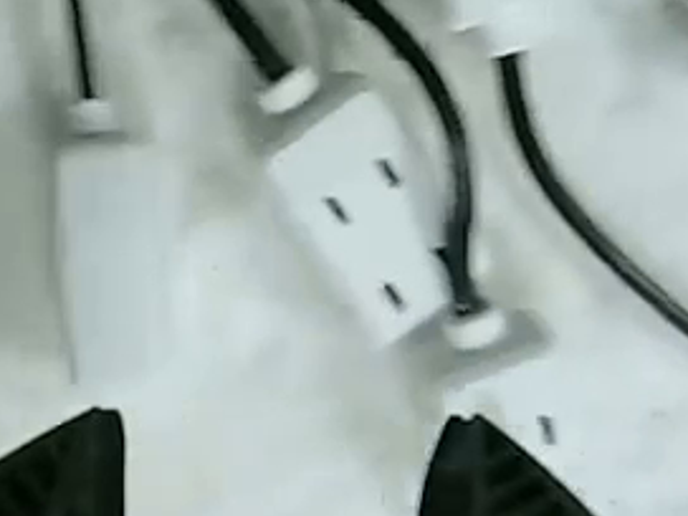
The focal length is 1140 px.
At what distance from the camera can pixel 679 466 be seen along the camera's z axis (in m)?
0.267

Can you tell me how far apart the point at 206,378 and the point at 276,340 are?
18 mm

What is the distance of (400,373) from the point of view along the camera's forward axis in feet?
0.829

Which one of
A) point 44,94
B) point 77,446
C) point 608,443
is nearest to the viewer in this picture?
point 77,446

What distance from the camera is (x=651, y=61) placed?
0.249 metres

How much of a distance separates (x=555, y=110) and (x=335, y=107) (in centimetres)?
5.5

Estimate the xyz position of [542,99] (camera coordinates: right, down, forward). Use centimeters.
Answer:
(4.1, -3.3, 24.7)

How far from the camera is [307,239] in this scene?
223 mm

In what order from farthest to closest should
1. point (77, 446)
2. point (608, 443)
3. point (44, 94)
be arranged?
point (608, 443) > point (44, 94) > point (77, 446)

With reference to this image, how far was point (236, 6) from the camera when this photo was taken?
0.221 meters

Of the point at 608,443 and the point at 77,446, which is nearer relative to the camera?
the point at 77,446

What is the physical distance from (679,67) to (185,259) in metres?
0.111

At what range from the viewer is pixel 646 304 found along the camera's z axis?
0.850ft

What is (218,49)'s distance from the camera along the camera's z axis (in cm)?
23.4

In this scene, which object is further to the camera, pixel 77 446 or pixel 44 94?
pixel 44 94

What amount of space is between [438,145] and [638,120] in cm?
4.3

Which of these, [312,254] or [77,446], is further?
[312,254]

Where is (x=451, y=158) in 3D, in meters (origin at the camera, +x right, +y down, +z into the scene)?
(0.020, -0.019, 0.222)

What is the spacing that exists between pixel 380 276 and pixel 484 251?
34 mm

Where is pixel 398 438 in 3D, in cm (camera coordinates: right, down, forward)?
(1.2, 4.0, 25.5)

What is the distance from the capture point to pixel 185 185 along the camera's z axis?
23.8 centimetres

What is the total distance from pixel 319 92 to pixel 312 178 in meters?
0.018

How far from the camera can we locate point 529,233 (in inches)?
9.92
